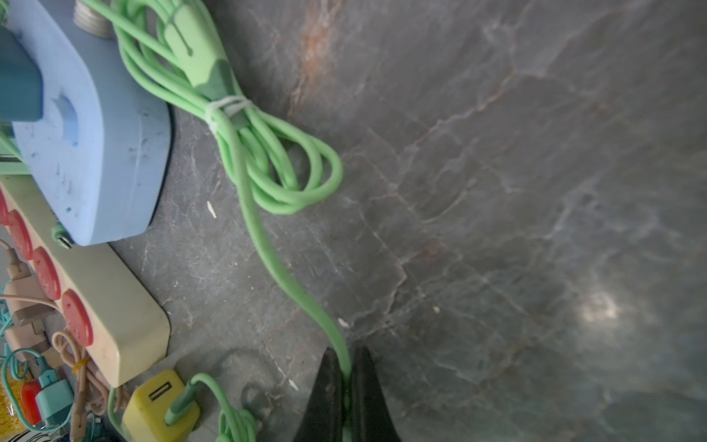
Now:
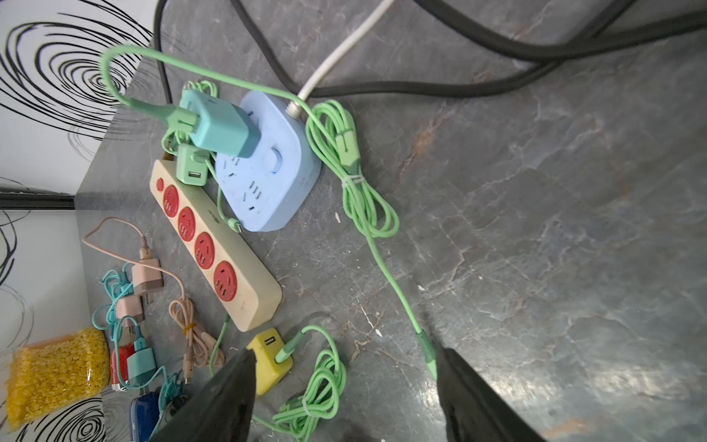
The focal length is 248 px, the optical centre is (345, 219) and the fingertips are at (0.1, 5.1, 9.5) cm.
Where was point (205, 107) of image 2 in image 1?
out of view
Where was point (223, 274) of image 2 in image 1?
[70, 310]
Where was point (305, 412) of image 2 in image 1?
out of view
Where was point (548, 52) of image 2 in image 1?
out of view
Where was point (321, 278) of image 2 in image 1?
[209, 303]
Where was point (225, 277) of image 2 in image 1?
[74, 315]
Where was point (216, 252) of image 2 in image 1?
[59, 275]
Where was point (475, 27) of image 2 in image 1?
out of view
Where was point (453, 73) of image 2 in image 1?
out of view
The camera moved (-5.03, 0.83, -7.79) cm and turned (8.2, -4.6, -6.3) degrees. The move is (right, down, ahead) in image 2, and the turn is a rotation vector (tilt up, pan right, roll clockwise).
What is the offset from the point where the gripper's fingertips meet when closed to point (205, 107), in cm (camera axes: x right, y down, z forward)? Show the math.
Same point in image 1: out of view, so can't triangulate
Estimated depth ≈ 17.7 cm
Right of the camera ≈ -10.0 cm
Down from the camera ≈ -7.5 cm
From the fingertips = (right, down, depth) - fingertips = (-10.0, -7.5, 17.7) - (0.1, 5.1, 9.5) = (-10.1, -12.6, 8.2) cm
Is that point where the fingertips would close? no
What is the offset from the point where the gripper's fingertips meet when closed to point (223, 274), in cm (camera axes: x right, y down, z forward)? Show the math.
Same point in image 1: (70, 310)
Lens distortion: small
Without the rotation = (70, 310) rotated by (-8.2, 4.6, 6.3) degrees = (88, 313)
Disparity in x = 88 - 223 = -135 px
Pixels from centre = 88 - 345 = -257 px
Depth = (focal length × move right - pixels from centre × move ahead) / disparity = (248 × (-5.03) - (-257) × (-7.79)) / (-135) = (-1247.44 - 2002.03) / (-135) = -3249.47 / (-135) = 24.1 cm
Right of the camera ≈ -11.9 cm
Down from the camera ≈ 5.0 cm
From the fingertips = (right, down, depth) - fingertips = (-11.9, 5.0, 24.1) - (0.1, 5.1, 9.5) = (-12.0, -0.1, 14.6) cm
Is that point where the fingertips would close? no
